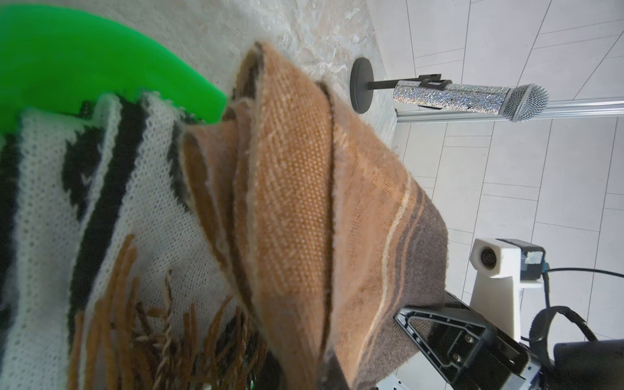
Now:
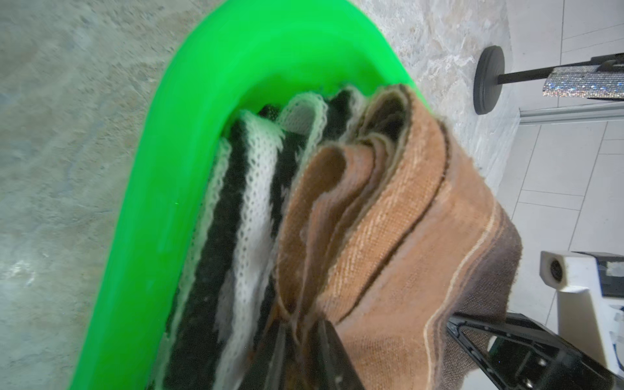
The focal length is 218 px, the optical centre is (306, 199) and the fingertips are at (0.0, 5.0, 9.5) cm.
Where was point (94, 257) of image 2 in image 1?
out of view
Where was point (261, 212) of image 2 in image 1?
[49, 197]
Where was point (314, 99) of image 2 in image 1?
[110, 99]
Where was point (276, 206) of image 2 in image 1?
[76, 192]
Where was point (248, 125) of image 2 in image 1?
[24, 121]
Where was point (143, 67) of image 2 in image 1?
out of view
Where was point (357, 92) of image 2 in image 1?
[154, 96]
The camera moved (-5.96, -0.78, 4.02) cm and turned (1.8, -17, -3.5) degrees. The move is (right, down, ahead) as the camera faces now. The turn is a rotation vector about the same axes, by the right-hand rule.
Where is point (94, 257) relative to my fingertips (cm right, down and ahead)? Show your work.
In image 1: out of view, so can't triangulate
Depth ≈ 11.8 cm
Right of the camera ≈ -11.5 cm
Down from the camera ≈ 2.9 cm
Offset = (right, down, depth) - fingertips = (-11.5, 2.9, 11.8) - (0.0, 5.0, 9.5) = (-11.5, -2.1, 2.3) cm
Between the fingers? no
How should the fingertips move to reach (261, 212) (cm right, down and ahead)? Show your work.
In image 1: (49, 197)
Lens distortion: small
With the camera's turn undone = (49, 197) rotated by (-1.8, 17, 3.5) degrees = (166, 193)
Parallax in x = 166 - 261 = -95 px
Pixels from centre = 166 - 306 = -140 px
Depth = (focal length × move right - pixels from centre × move ahead) / parallax = (218 × (-5.96) - (-140) × 4.02) / (-95) = (-1299.28 - (-562.8)) / (-95) = -736.48 / (-95) = 7.8 cm
Right of the camera = (x - centre x) × depth / focal length = (261 - 306) × 7.8 / 218 = -1.6 cm
Down from the camera = (y - centre y) × depth / focal length = (212 - 199) × 7.8 / 218 = 0.5 cm
Offset = (right, down, depth) - fingertips = (-1.6, 0.5, 7.8) - (0.0, 5.0, 9.5) = (-1.6, -4.5, -1.7) cm
Between the fingers? no
